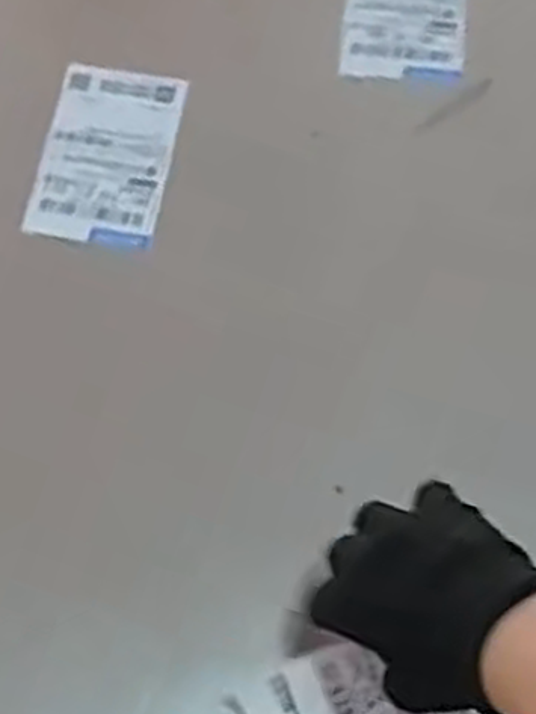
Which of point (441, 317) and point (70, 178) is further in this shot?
point (441, 317)

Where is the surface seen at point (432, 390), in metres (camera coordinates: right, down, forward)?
(0.108, 0.023, 0.775)

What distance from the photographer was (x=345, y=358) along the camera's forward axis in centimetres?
77.5

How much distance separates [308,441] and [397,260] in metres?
0.132

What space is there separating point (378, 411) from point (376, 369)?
0.093 ft

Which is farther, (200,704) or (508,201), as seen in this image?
(508,201)

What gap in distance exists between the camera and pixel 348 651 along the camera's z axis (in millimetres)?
548

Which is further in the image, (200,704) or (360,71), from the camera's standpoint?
(360,71)

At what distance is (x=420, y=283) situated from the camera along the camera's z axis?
2.530 ft

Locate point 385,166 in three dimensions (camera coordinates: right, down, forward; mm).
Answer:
(74, -120, 763)

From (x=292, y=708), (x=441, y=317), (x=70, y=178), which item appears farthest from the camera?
(x=441, y=317)

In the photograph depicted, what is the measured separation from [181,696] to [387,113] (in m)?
0.402

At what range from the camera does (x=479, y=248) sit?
2.525 feet

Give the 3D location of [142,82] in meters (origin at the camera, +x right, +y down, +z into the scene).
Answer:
(-0.081, -0.174, 0.752)

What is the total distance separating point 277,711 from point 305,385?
0.919 feet

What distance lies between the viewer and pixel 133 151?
717 millimetres

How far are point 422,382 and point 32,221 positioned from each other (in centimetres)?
27.7

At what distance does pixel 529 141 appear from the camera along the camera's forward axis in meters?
0.757

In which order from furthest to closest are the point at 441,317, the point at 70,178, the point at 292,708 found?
1. the point at 441,317
2. the point at 70,178
3. the point at 292,708

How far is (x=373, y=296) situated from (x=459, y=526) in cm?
28.6

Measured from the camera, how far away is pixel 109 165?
708 mm

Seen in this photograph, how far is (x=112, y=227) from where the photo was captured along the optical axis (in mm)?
692

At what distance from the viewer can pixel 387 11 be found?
2.568ft
